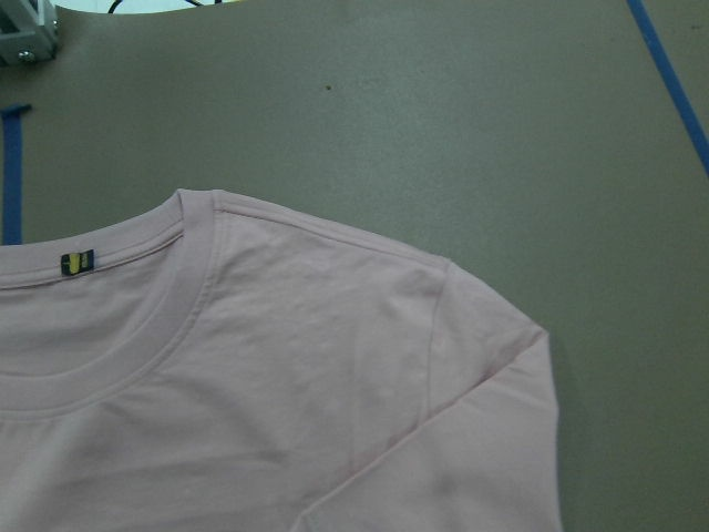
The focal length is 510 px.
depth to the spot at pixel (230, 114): 12.1 inches
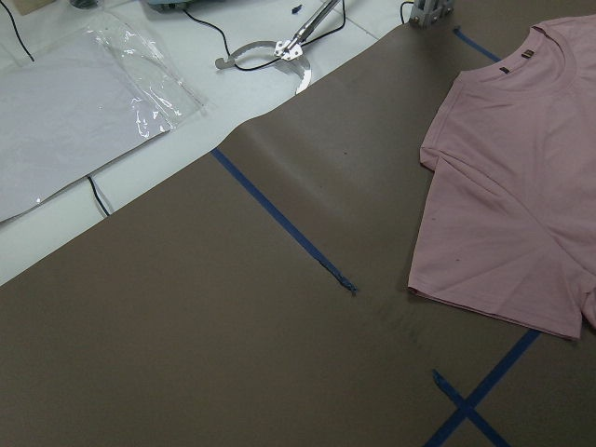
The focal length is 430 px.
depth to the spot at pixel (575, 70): 23.6 inches
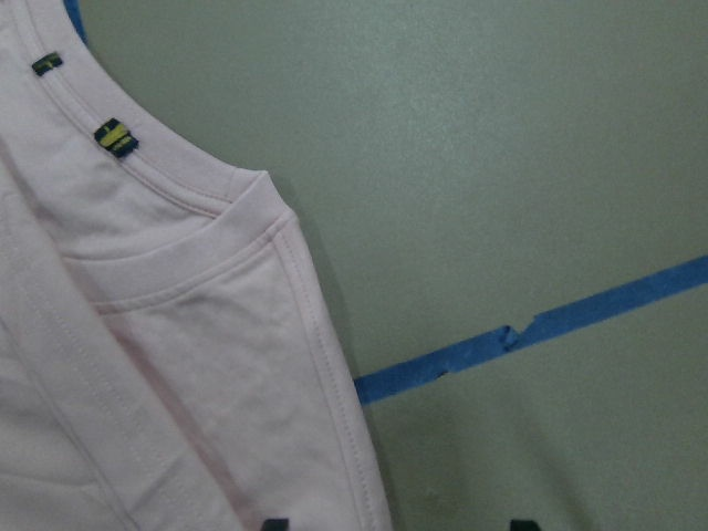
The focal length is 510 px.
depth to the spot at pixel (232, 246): 7.8 inches
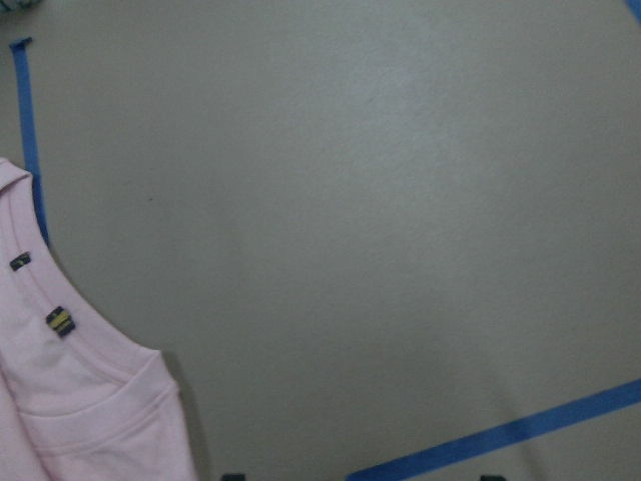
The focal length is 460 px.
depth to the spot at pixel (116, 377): 10.1 inches
